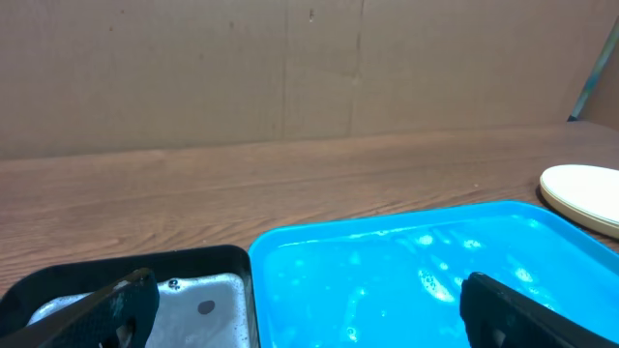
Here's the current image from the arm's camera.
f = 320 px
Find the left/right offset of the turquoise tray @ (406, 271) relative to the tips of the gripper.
right by 4.0 inches
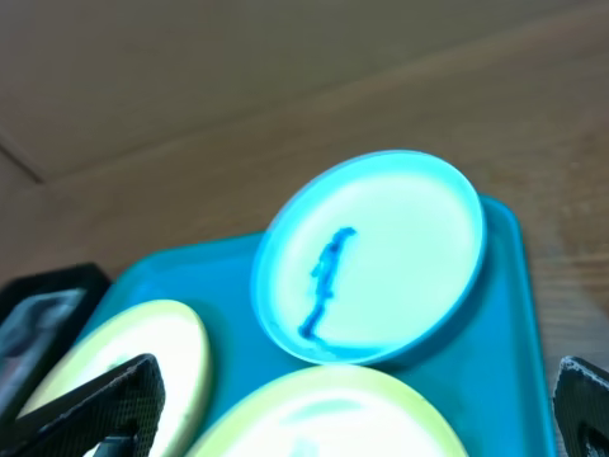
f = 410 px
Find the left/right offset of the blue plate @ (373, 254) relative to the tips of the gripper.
right by 0.5 inches
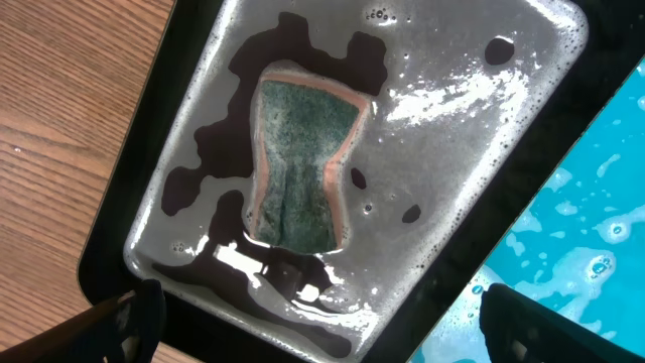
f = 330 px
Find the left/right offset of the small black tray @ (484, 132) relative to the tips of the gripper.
right by 3.5 inches
